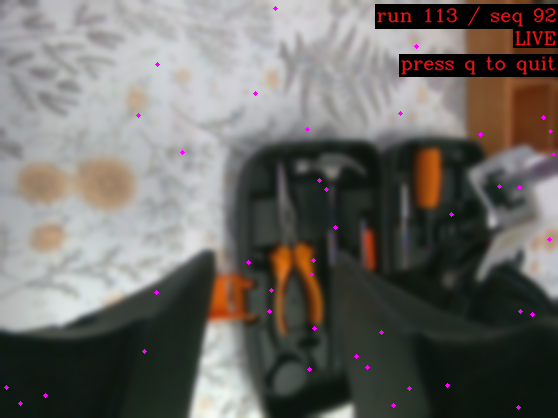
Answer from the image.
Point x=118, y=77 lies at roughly 248 mm from the camera.
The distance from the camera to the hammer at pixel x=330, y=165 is 303 mm.
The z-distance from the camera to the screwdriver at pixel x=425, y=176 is 351 mm.
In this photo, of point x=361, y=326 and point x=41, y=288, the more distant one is point x=41, y=288.
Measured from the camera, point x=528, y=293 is 203 mm away.
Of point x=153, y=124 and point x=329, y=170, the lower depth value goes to point x=153, y=124.
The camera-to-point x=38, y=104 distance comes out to 229 mm.
